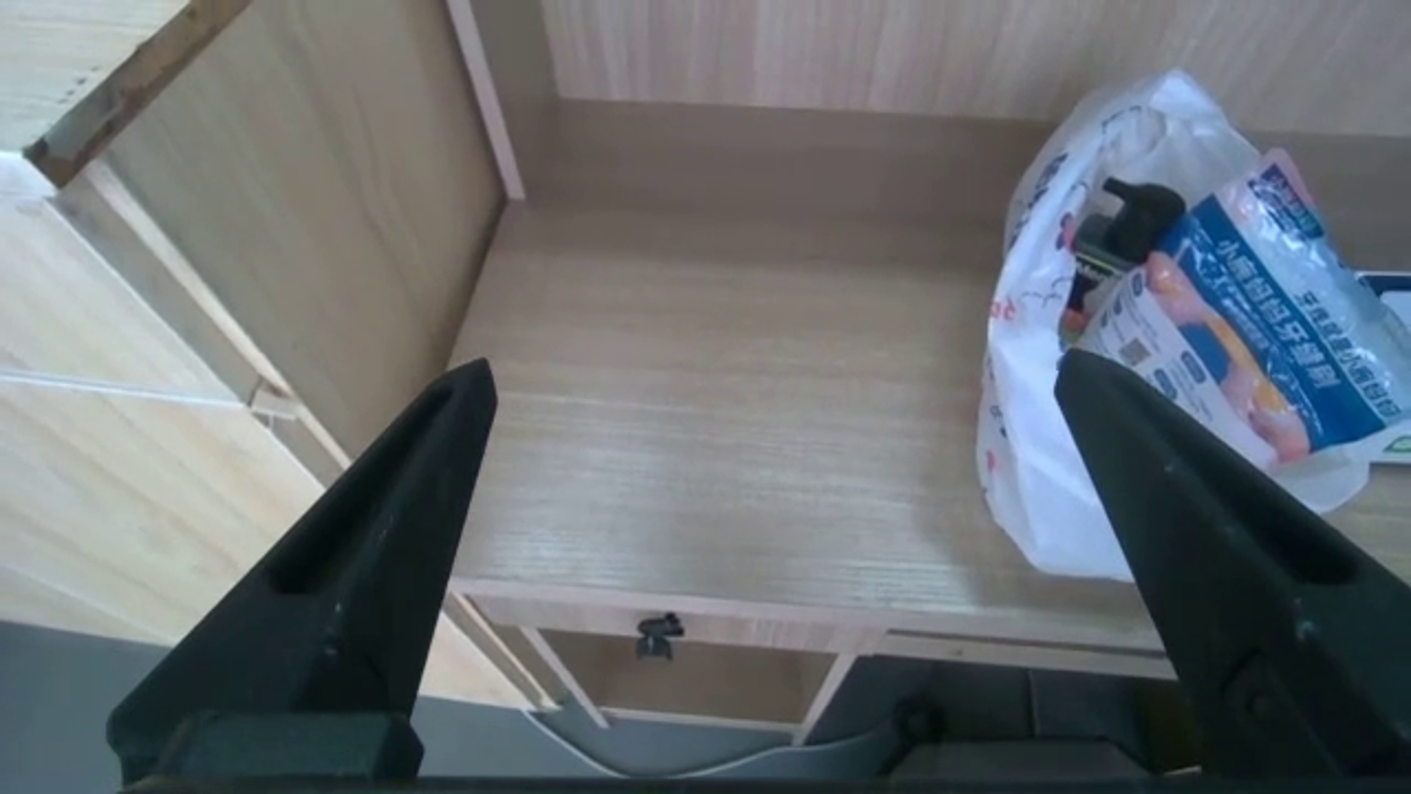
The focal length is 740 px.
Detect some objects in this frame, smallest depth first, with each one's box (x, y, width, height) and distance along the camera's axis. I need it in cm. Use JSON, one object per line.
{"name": "wooden cabinet", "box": [0, 0, 503, 644], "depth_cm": 34.0}
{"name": "wooden drawer", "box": [875, 631, 300, 48], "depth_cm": 51.2}
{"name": "wooden drawer", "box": [474, 596, 406, 57], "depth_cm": 52.4}
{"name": "white plastic bag", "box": [977, 71, 390, 509], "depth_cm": 52.9}
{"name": "wooden cabinet", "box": [450, 0, 961, 739], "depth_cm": 54.7}
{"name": "wooden drawer", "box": [523, 629, 332, 114], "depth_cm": 97.2}

